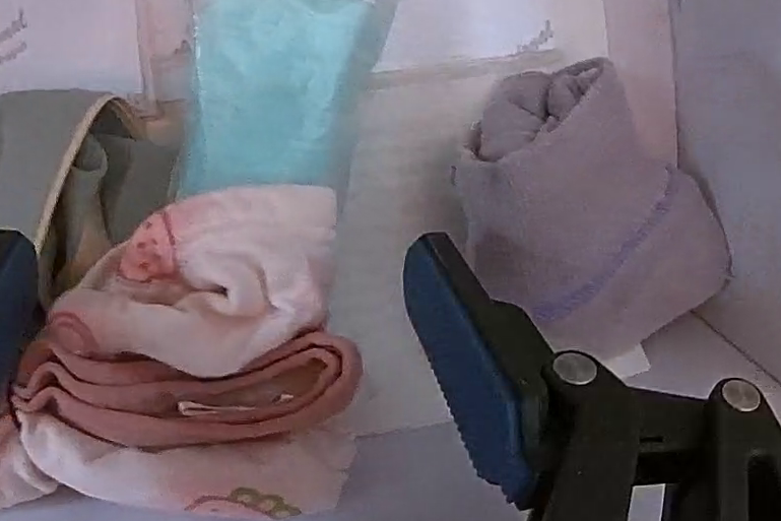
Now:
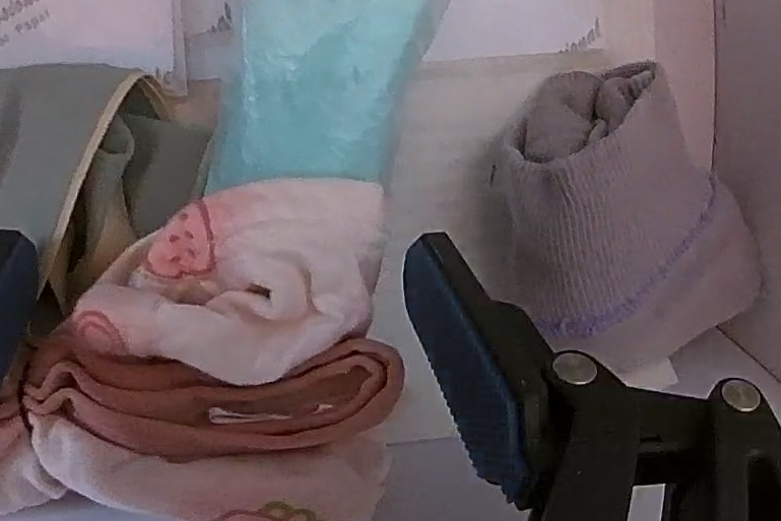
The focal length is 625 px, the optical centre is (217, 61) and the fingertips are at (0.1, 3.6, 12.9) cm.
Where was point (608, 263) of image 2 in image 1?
[561, 252]
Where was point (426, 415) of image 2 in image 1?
[394, 408]
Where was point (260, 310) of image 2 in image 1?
[219, 307]
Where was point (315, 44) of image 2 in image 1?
[263, 60]
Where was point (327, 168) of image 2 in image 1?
[278, 174]
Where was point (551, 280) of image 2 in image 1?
[504, 270]
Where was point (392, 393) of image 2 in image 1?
[349, 383]
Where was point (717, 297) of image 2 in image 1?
[682, 282]
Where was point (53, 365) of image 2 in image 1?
[37, 365]
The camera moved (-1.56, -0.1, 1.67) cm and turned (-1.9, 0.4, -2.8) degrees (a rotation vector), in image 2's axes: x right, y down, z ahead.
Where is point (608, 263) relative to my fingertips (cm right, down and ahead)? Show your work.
In image 1: (561, 252)
Lens distortion: too large to triangulate
Depth by eye ≈ 16.9 cm
Right of the camera ≈ 12.9 cm
Down from the camera ≈ 6.7 cm
Offset = (right, down, depth) - fingertips = (12.9, 6.7, 16.9) - (0.1, 3.6, 12.9) = (12.8, 3.1, 4.0) cm
Between the fingers? no
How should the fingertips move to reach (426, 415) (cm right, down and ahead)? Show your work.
In image 1: (394, 408)
Lens distortion: too large to triangulate
Depth by eye ≈ 21.7 cm
Right of the camera ≈ 8.6 cm
Down from the camera ≈ 14.6 cm
Offset = (right, down, depth) - fingertips = (8.6, 14.6, 21.7) - (0.1, 3.6, 12.9) = (8.5, 11.0, 8.8) cm
Between the fingers? no
